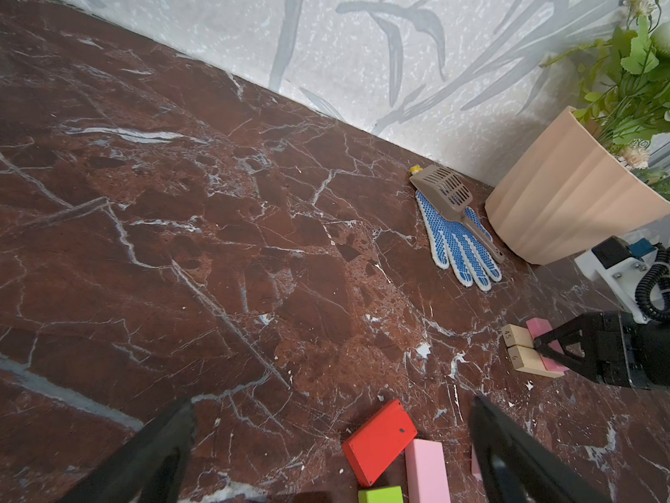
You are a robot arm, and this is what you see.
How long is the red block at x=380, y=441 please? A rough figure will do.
I make the red block at x=380, y=441 about 6 centimetres.
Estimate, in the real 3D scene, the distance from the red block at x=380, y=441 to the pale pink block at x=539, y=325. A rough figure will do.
Looks like 28 centimetres.
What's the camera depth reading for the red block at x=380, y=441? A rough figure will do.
Roughly 22 centimetres.
